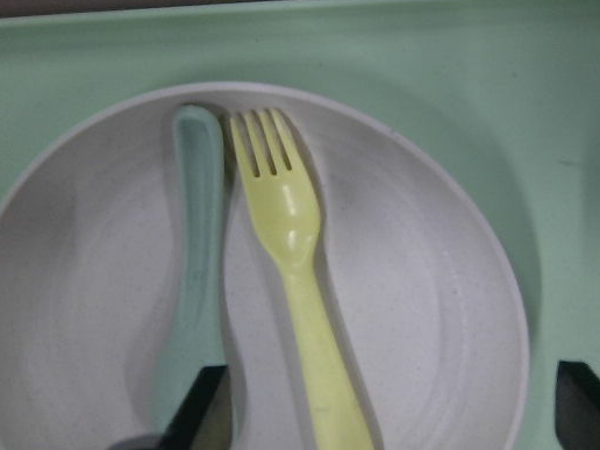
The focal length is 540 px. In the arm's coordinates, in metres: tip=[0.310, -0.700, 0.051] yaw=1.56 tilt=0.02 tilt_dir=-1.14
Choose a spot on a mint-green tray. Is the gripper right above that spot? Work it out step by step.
Mint-green tray: pixel (565, 101)
Going straight down, the gripper lands at: (384, 320)
Error right in the picture: about 0.067 m
Error up in the picture: about 0.081 m
Picture right, in the arm's axes = (cos(yaw), sin(yaw)) = (cos(1.56), sin(1.56)) = (0.011, 1.000)
Picture up, in the arm's axes = (-sin(yaw), cos(yaw)) = (-1.000, 0.011)
Move = error right * picture right + error up * picture up = 0.067 * (0.011, 1.000) + 0.081 * (-1.000, 0.011) = (-0.080, 0.068) m
Target = tip + move = (0.310, -0.700) + (-0.080, 0.068) = (0.230, -0.632) m
Distance to move = sqrt((-0.080)^2 + 0.068^2) = 0.105 m
Lined up (within 0.02 m)? 0.105 >= 0.02, so no
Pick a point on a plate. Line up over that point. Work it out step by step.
Plate: pixel (77, 266)
Going straight down, the gripper lands at: (384, 320)
Error right in the picture: about -0.114 m
Error up in the picture: about 0.025 m
Picture right, in the arm's axes = (cos(yaw), sin(yaw)) = (cos(1.56), sin(1.56)) = (0.011, 1.000)
Picture up, in the arm's axes = (-sin(yaw), cos(yaw)) = (-1.000, 0.011)
Move = error right * picture right + error up * picture up = -0.114 * (0.011, 1.000) + 0.025 * (-1.000, 0.011) = (-0.026, -0.114) m
Target = tip + move = (0.310, -0.700) + (-0.026, -0.114) = (0.284, -0.814) m
Distance to move = sqrt((-0.026)^2 + (-0.114)^2) = 0.117 m
Lined up already (within 0.02 m)? 0.117 >= 0.02, so no
